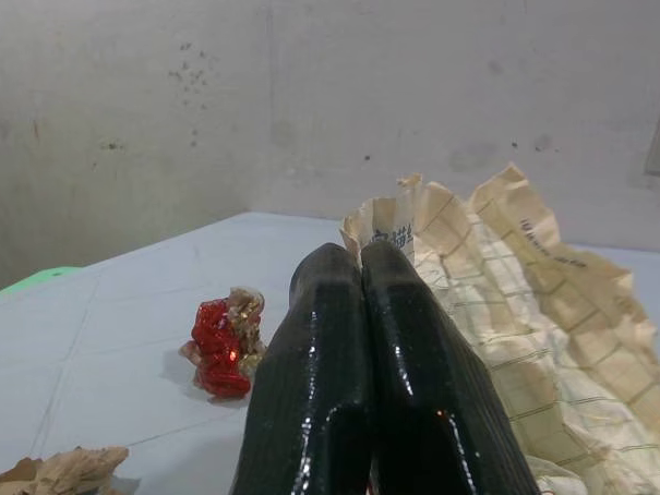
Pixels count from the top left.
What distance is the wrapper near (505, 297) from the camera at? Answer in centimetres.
about 14.6 cm
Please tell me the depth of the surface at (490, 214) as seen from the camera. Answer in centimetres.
about 16.1 cm
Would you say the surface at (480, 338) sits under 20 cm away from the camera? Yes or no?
yes
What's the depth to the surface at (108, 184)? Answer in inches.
about 37.7 in
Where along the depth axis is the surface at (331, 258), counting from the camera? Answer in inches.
about 3.3 in
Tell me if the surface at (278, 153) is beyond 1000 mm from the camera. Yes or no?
no
